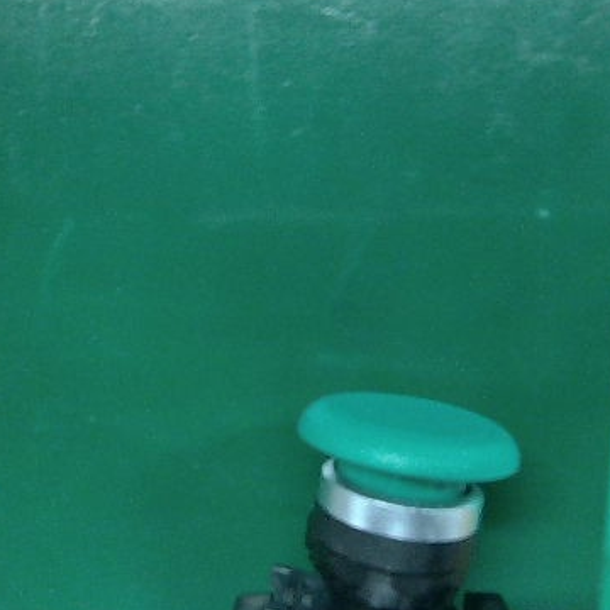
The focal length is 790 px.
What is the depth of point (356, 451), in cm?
13.9
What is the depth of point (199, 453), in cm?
16.6
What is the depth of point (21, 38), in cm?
15.3
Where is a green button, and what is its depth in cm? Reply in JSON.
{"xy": [409, 439], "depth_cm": 14.1}
